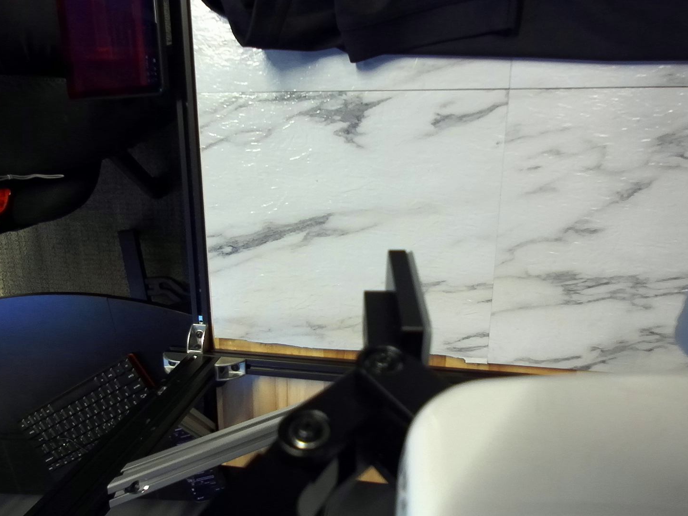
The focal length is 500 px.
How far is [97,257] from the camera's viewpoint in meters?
1.554

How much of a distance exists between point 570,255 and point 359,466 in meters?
0.448

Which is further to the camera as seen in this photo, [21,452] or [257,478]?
[21,452]

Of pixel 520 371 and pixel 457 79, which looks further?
pixel 520 371

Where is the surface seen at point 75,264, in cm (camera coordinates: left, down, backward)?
(84.3, 2.0, -157.1)

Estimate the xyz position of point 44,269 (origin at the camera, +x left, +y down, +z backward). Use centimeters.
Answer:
(95.3, 3.6, -159.1)

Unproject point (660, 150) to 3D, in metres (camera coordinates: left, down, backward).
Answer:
(-0.285, -0.097, -0.457)

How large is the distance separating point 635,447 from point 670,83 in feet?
1.581

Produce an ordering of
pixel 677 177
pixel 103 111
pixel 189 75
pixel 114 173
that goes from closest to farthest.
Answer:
pixel 677 177 → pixel 189 75 → pixel 103 111 → pixel 114 173

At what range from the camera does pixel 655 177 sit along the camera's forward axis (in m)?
0.464

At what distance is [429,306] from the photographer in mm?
528

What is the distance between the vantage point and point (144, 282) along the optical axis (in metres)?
1.508

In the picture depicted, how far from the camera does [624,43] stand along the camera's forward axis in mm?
434

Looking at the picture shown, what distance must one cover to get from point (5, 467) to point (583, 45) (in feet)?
3.770

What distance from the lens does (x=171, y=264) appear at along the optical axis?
1.529 m

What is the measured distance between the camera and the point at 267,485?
8.8 cm

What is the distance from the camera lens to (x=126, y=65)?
53.3 centimetres

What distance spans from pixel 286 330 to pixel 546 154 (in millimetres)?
323

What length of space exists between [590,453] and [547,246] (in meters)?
0.459

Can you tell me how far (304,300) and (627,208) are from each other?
0.331 metres

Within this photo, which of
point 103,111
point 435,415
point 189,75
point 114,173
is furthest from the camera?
point 114,173

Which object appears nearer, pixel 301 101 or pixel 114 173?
pixel 301 101

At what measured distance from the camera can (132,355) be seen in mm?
829
